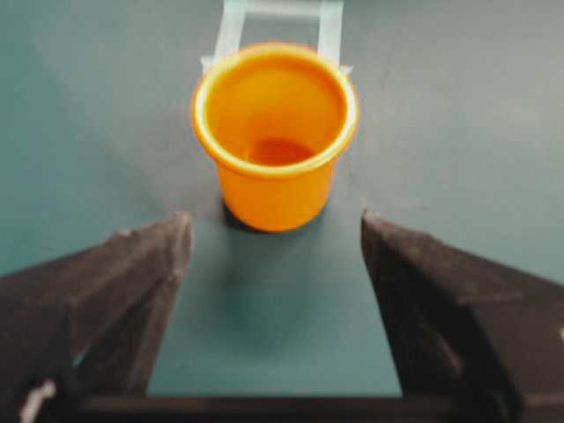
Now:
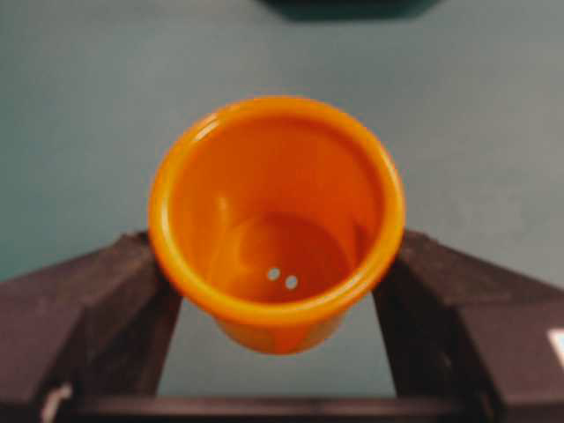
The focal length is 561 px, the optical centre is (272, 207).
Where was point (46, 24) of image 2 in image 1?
out of view
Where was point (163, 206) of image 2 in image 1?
moved
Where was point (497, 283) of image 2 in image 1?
on the gripper
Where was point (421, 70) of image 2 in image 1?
out of view
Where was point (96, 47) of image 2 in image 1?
out of view
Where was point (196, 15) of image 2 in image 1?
out of view
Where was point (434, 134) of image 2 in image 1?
out of view
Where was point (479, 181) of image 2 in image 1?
out of view
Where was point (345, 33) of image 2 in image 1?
out of view
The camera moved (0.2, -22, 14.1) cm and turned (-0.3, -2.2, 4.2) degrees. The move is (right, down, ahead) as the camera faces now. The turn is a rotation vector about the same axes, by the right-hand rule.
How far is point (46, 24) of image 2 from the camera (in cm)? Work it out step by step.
Same point in image 1: out of view, so can't triangulate
Depth by eye: about 27.3 cm
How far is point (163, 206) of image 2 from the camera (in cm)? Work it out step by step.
Same point in image 1: it moved, so can't triangulate
Depth by eye: about 11.5 cm
